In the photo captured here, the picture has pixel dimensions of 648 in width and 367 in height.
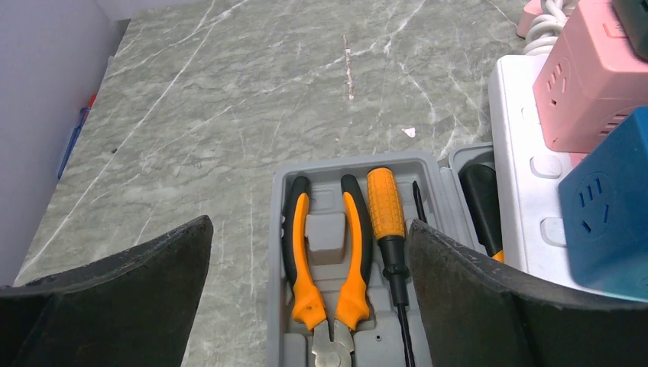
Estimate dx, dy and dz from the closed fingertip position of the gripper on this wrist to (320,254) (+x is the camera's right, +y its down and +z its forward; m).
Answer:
(0.004, 0.029, 0.070)

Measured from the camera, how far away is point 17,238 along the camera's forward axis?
28.9cm

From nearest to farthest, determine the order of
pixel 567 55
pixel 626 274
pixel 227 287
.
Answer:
pixel 626 274
pixel 567 55
pixel 227 287

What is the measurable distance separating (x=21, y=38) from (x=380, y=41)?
1.185 feet

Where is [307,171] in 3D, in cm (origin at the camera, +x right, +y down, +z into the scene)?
(-1.2, -1.0, 24.9)

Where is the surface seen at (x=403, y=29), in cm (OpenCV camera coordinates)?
(8.7, -17.0, 35.8)

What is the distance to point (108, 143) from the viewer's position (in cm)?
32.2

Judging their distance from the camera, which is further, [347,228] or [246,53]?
[246,53]

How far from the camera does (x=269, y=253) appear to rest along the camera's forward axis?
0.217 metres

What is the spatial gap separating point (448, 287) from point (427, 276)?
0.020 meters

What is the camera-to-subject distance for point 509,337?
0.223 feet

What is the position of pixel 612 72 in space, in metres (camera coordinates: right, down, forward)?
(0.131, -0.051, 0.148)

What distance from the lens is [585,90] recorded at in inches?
6.39

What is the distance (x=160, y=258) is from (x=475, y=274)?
9.1 cm

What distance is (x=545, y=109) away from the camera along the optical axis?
0.653 feet

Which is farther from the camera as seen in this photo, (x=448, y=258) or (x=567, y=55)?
(x=567, y=55)

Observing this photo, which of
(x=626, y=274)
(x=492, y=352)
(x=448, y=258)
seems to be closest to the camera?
(x=492, y=352)

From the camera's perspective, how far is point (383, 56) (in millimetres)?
339

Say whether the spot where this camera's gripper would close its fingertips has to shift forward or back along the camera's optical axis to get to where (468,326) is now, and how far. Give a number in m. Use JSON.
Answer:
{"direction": "back", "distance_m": 0.063}

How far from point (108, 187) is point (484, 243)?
0.307m

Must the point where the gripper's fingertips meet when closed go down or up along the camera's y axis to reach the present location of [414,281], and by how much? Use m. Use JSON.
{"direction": "down", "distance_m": 0.022}

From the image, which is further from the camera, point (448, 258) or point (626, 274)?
point (626, 274)

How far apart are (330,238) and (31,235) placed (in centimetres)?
28.7

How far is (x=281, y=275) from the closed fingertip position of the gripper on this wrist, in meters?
0.073

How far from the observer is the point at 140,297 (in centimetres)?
9.0

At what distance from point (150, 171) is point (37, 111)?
6.02 inches

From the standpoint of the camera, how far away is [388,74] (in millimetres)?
324
